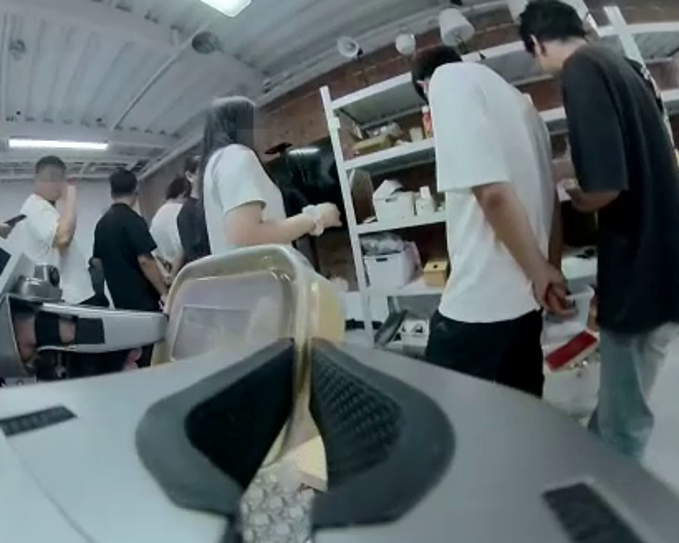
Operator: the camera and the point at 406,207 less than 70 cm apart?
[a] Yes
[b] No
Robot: [b] No
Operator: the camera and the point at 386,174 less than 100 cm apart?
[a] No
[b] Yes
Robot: [a] No
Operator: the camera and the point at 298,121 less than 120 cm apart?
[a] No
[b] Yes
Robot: [a] No
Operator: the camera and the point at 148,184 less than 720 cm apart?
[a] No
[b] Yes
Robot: [b] Yes
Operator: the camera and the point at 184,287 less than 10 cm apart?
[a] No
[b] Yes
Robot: [a] No
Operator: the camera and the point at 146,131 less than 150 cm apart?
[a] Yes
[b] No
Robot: [b] No
